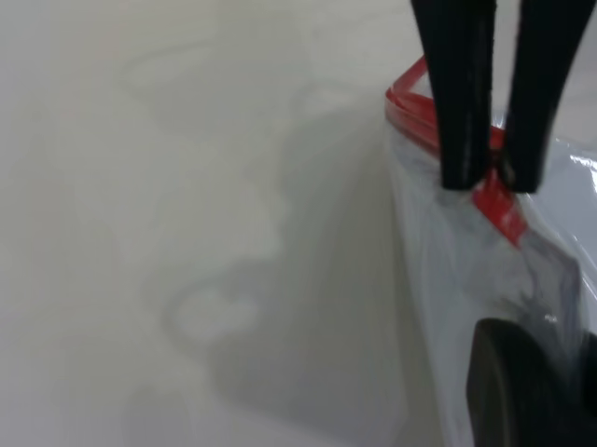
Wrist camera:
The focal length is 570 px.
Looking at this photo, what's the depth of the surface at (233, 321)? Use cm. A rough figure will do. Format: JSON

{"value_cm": 30}

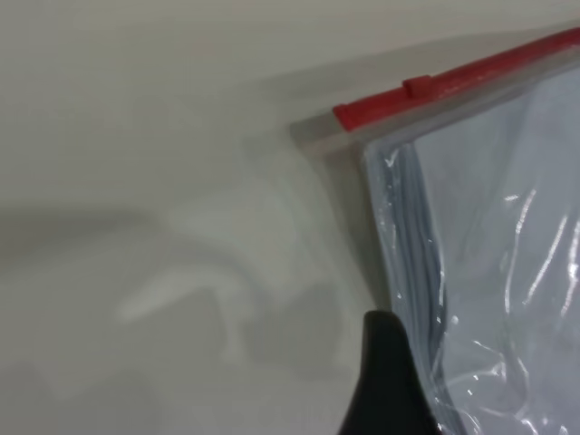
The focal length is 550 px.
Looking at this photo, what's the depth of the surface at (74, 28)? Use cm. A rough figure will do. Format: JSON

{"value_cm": 20}

